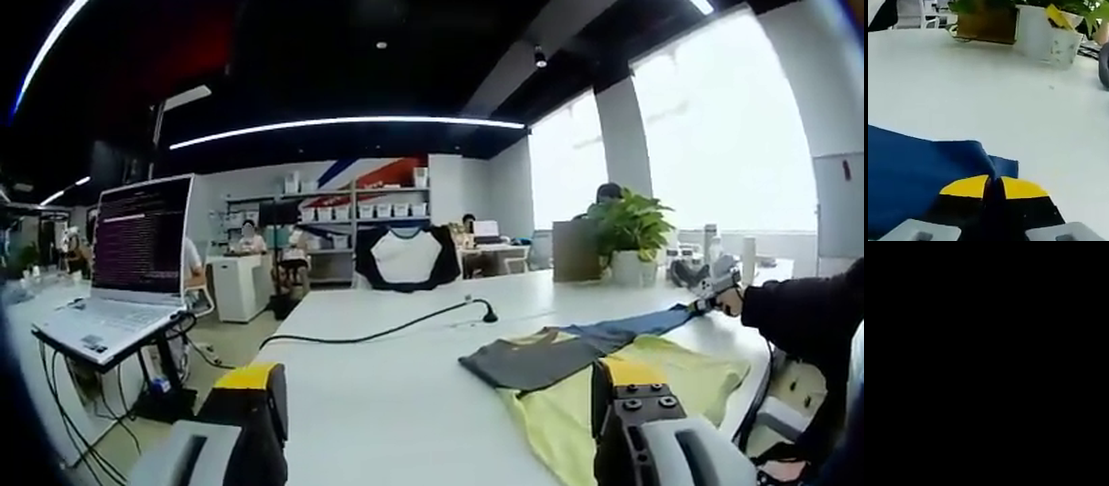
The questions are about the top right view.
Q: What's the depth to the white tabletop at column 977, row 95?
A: 0.246 m.
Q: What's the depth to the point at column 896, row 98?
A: 0.217 m.
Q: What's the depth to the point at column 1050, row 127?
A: 0.195 m.
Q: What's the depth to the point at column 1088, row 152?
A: 0.161 m.
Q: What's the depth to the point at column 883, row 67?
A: 0.310 m.
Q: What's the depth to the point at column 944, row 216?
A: 0.071 m.
